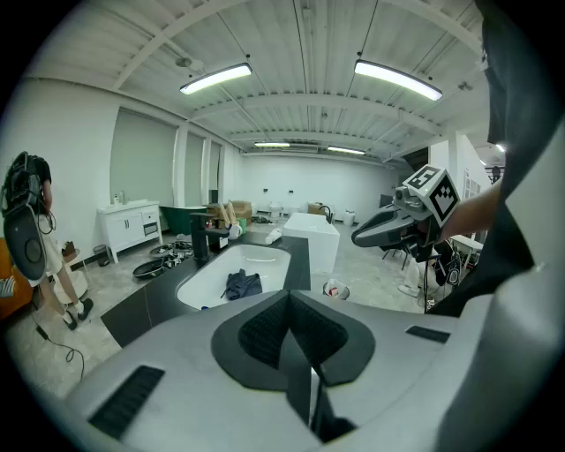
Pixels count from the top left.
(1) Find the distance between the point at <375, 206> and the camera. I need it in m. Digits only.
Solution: 4.64
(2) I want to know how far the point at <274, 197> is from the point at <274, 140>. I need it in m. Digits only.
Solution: 2.11
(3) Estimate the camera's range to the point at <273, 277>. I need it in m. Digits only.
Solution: 0.58
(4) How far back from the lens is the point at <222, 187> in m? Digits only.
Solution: 4.36
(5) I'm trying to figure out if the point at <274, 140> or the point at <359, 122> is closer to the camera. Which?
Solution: point at <359, 122>
